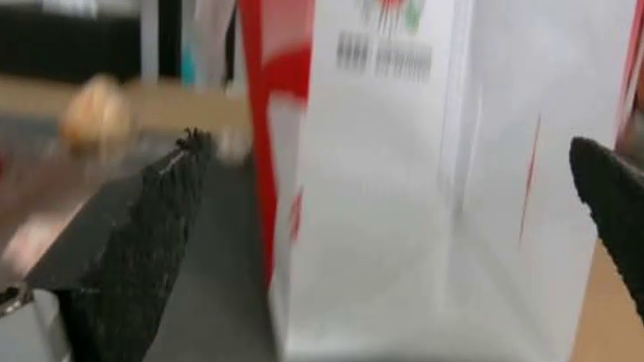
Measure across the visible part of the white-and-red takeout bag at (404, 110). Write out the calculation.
Physical size ≈ 25.3 cm
Edge pixels: (251, 110), (625, 110)
Apparent size = 625 - 251 = 374 px
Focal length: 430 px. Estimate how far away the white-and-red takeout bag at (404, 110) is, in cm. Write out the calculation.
Distance from the camera = focal length × physical size / apparent size = 430 × 25.3 / 374 = 29.1 cm
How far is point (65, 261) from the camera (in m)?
0.073
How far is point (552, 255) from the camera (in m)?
0.298
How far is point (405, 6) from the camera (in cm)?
26.2
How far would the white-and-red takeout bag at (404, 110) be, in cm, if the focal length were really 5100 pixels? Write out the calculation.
Distance from the camera = focal length × physical size / apparent size = 5100 × 25.3 / 374 = 345.0 cm
